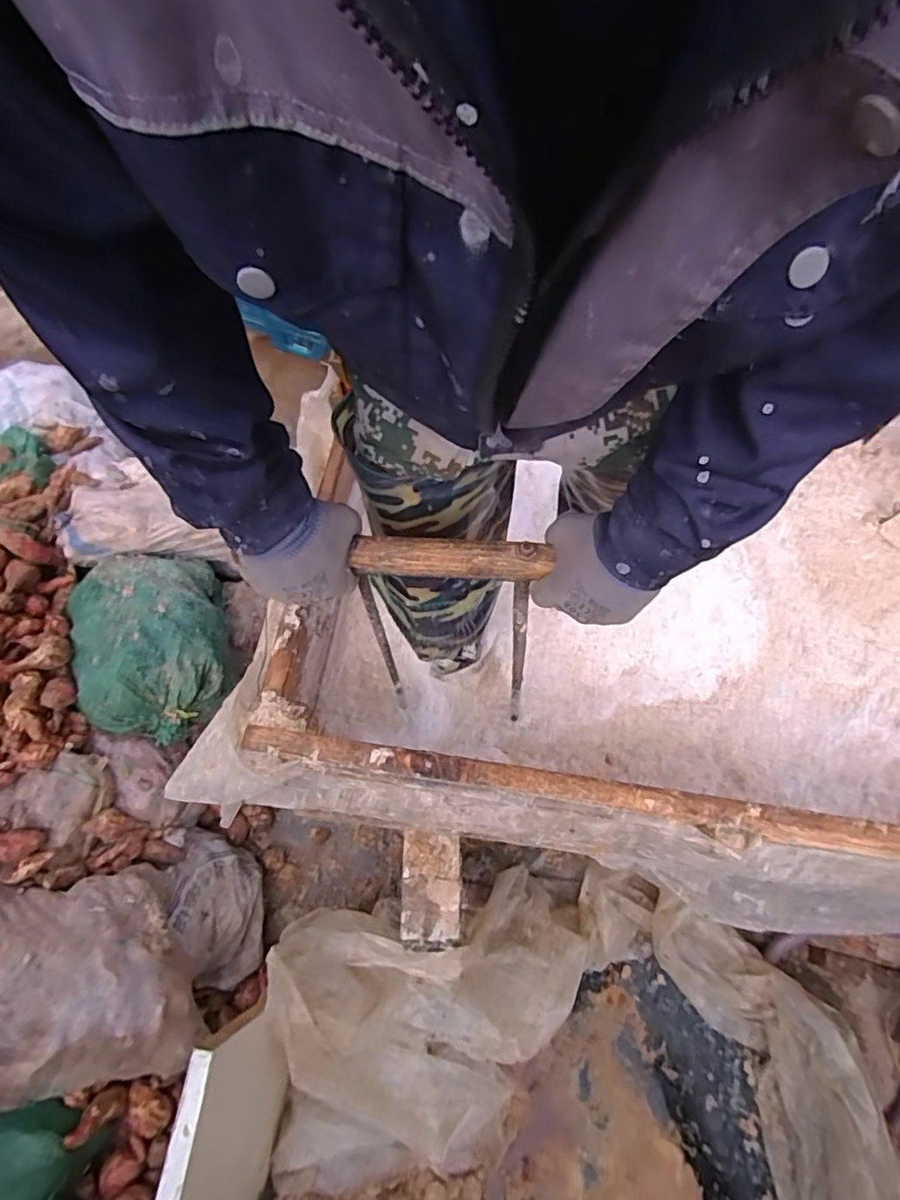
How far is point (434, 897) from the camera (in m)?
1.24
